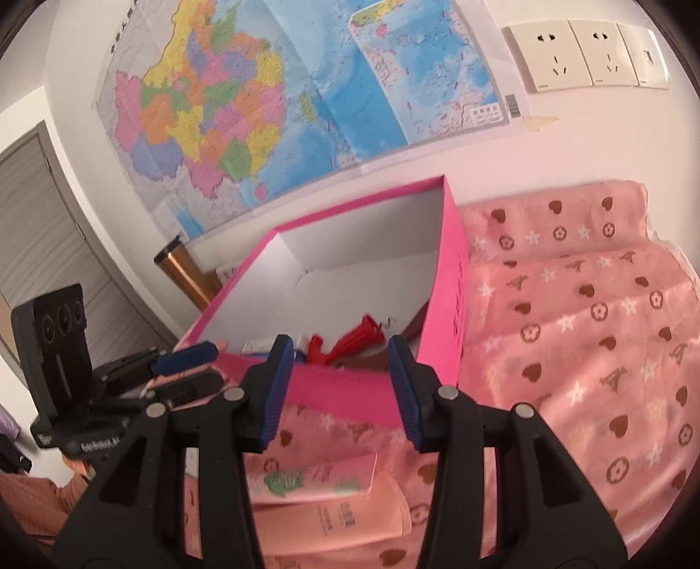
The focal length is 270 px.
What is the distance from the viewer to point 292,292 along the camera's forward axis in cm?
46.4

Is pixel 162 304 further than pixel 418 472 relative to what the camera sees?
Yes

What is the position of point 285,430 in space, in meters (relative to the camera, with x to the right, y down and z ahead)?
(-0.058, 0.168, 0.254)

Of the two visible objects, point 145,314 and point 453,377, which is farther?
point 145,314

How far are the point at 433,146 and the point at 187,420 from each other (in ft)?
1.144

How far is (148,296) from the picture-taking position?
1267mm

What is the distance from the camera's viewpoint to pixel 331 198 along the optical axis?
0.411 meters

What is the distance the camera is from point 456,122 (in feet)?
0.856

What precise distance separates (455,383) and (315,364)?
0.521ft

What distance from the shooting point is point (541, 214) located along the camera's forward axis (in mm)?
256

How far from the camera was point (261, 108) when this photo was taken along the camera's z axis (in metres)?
0.342

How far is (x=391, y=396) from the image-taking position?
15.2 centimetres

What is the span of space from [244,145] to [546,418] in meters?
0.527

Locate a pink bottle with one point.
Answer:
[341, 517]

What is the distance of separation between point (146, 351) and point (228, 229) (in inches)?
16.59

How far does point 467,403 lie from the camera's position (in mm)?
70

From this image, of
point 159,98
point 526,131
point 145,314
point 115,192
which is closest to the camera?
point 526,131

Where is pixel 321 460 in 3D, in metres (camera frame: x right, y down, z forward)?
(-0.017, 0.173, 0.208)
